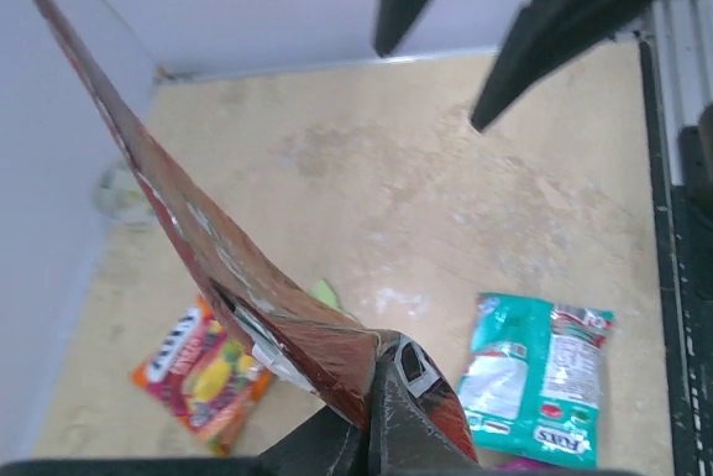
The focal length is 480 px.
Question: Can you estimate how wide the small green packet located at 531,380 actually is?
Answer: 121mm

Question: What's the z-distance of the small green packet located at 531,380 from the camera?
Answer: 439mm

